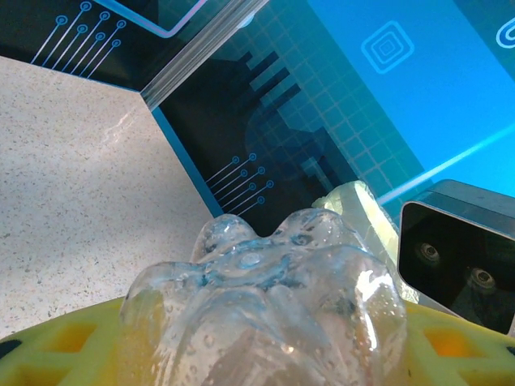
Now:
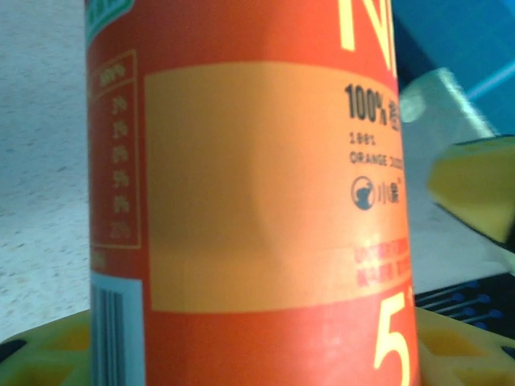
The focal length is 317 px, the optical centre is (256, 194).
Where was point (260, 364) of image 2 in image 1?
out of view
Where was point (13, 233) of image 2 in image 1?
out of view
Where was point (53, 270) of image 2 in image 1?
out of view
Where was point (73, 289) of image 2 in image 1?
out of view
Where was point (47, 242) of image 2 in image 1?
out of view
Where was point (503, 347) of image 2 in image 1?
on the gripper
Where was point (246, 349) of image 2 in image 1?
out of view
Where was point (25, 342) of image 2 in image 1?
on the gripper
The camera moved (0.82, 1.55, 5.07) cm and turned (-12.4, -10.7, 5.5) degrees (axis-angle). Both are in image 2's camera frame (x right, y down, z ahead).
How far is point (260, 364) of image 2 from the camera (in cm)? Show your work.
In image 1: out of view, so can't triangulate
Estimated depth ~ 4.1 cm
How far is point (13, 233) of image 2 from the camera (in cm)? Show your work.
In image 1: out of view, so can't triangulate
Estimated depth ~ 27.5 cm
